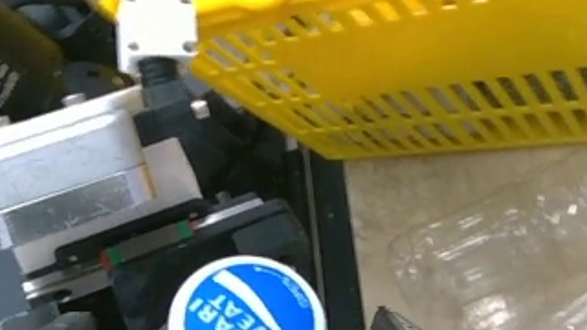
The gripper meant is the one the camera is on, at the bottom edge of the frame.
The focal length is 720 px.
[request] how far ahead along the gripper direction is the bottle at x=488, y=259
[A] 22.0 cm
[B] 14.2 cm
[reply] [A] 22.0 cm
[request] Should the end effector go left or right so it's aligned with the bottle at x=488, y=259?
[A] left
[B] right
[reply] [B] right
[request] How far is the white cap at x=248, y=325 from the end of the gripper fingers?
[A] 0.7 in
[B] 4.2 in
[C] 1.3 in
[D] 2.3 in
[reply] [A] 0.7 in
